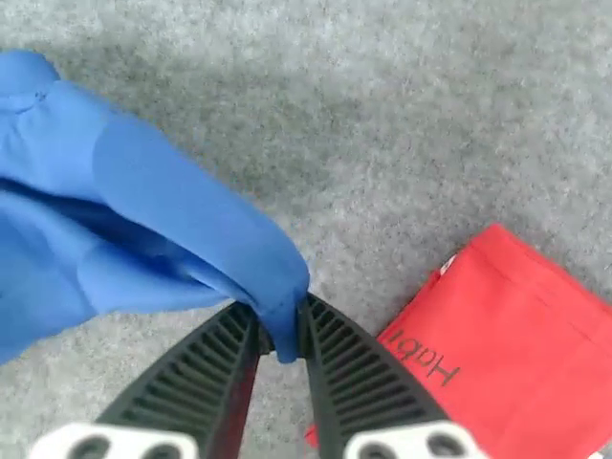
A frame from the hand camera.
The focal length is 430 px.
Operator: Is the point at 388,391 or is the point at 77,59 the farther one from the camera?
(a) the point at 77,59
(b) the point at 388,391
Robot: a
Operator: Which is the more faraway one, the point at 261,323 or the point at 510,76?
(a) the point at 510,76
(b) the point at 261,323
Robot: a
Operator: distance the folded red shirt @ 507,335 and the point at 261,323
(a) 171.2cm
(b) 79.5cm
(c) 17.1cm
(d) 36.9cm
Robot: c
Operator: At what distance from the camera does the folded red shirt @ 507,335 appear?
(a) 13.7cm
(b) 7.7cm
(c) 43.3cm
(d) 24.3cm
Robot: d
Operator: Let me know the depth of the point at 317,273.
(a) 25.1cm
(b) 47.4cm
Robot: a
